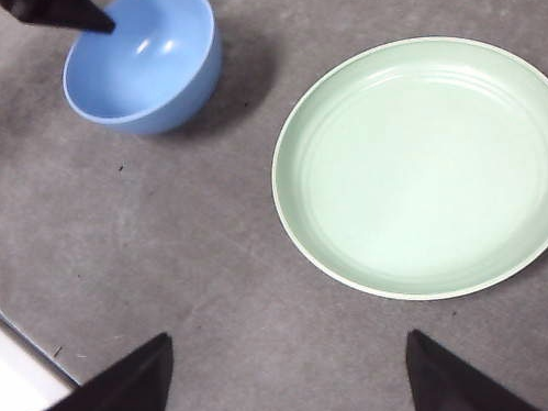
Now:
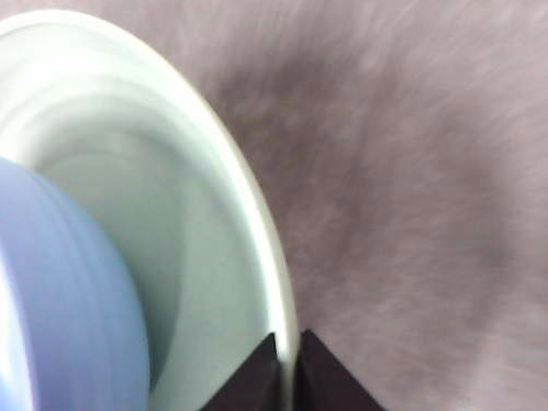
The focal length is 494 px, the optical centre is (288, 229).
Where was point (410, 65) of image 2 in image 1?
[435, 22]
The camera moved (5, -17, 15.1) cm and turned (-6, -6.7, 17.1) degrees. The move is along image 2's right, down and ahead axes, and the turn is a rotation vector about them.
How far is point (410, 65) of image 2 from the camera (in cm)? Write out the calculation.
Match in image 1: (435, 22)
Lens distortion: small
With the camera's turn undone = (435, 22) rotated by (6, 6.7, -17.1) degrees = (427, -98)
Shift in y = -98 − 65 = -163 px
Pixels from centre = -98 − 229 = -327 px
Depth = (focal length × move down − pixels from centre × move ahead) / shift = (494 × (-17) − (-327) × 15.1) / (-163) = (-8398 − (-4937.7)) / (-163) = -3460.3 / (-163) = 21.2 cm
